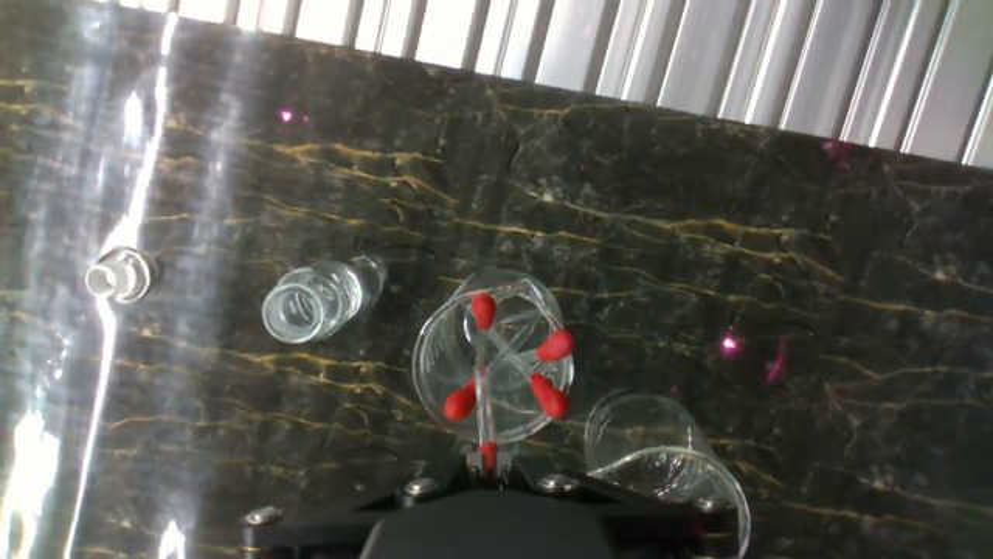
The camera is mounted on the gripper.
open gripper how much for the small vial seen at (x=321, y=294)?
45 mm

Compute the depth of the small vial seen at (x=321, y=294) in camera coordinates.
417 mm

